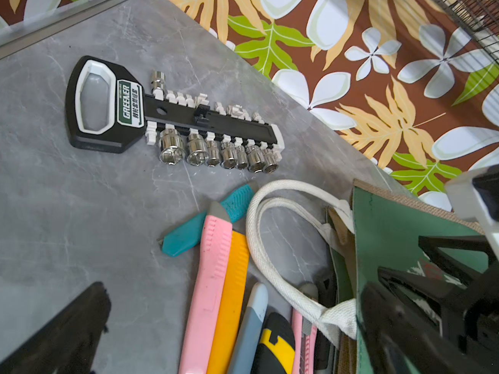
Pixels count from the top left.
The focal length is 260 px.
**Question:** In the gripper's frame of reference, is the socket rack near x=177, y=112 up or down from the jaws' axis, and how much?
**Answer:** 2.5 cm down

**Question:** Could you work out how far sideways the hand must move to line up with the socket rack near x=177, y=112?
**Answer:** 7.7 cm left

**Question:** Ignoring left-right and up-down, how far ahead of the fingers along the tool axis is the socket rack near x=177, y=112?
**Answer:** 27.7 cm

